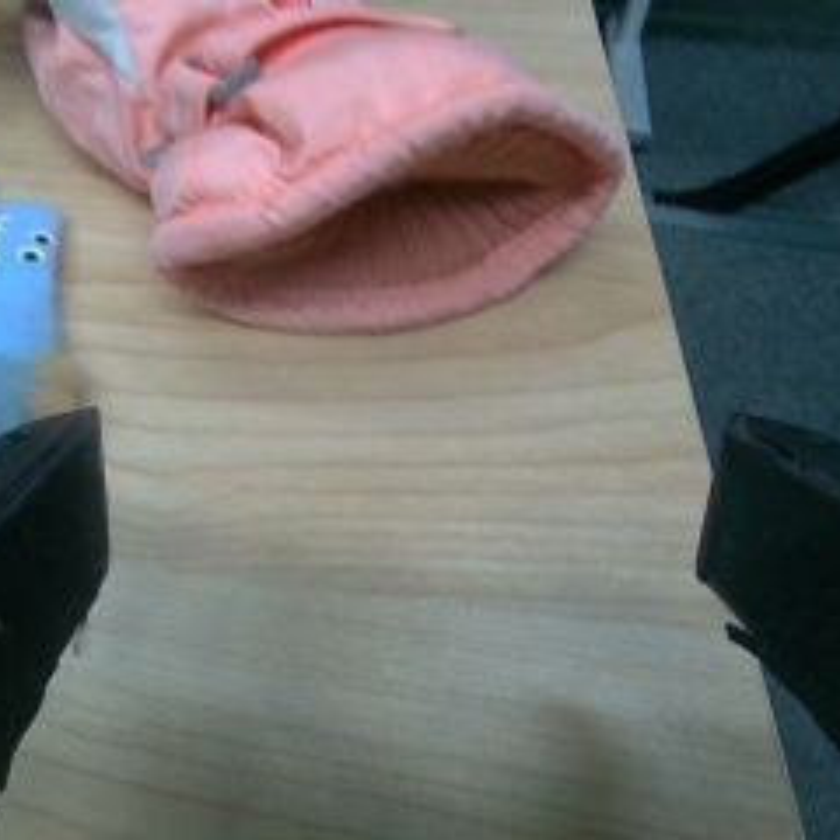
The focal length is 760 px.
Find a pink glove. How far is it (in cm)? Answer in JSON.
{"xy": [372, 173], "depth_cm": 13.4}
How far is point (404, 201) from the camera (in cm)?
17.5
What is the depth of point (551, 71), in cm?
24.8
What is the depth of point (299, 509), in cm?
13.7
